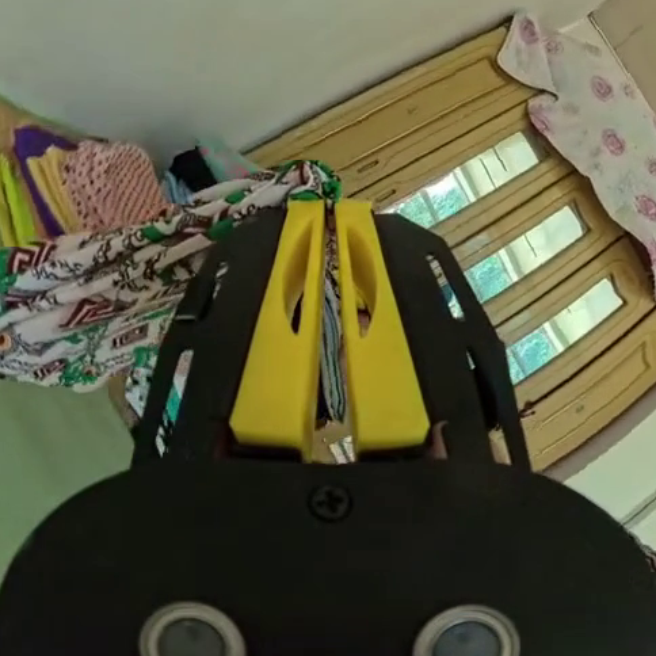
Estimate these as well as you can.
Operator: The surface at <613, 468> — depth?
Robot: 1.42m
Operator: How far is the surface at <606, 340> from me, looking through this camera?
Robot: 1.54m
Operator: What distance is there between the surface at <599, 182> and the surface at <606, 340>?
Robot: 0.74m
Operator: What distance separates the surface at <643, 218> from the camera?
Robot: 1.35m
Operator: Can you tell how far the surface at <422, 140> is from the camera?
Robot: 1.53m
